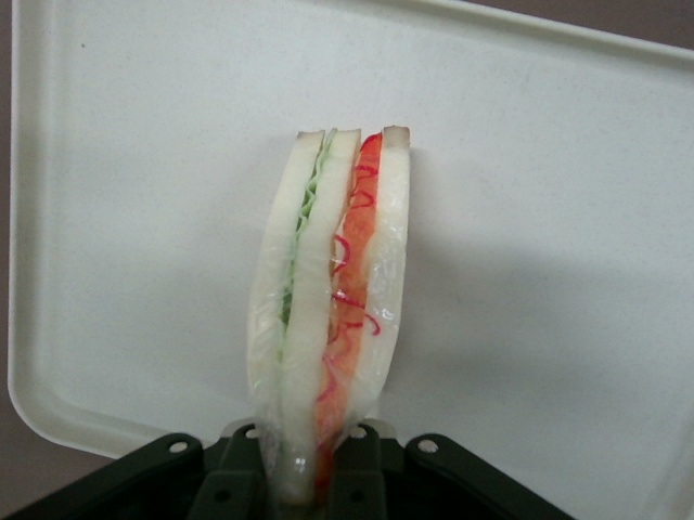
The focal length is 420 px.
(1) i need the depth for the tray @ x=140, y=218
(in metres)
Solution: Approx. 0.218 m.
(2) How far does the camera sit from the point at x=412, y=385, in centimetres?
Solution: Approx. 22.5 cm.
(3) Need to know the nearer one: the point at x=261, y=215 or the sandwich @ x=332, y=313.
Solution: The sandwich @ x=332, y=313.
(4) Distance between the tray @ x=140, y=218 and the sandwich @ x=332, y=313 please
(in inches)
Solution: Approx. 5.6 in.
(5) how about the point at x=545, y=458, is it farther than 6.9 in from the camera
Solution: Yes.
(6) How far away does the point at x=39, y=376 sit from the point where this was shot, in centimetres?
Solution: Approx. 24.5 cm.
